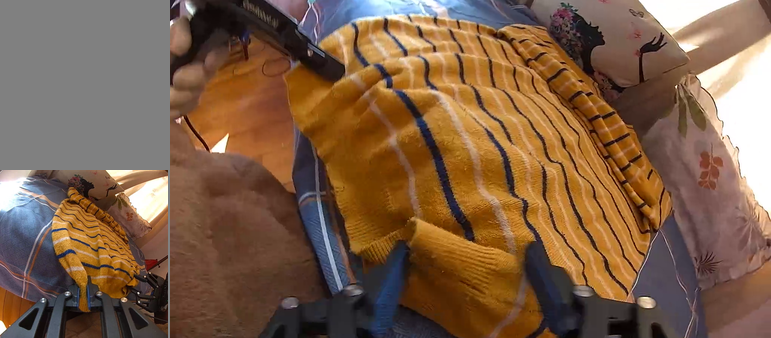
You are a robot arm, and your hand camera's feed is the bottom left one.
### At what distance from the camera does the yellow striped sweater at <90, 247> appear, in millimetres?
152 millimetres.

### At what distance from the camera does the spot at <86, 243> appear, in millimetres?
150 millimetres.

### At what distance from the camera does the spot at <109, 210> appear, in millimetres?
524 millimetres.

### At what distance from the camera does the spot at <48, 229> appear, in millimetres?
119 millimetres.

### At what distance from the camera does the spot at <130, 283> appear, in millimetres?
185 millimetres.

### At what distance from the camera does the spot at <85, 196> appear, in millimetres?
421 millimetres.

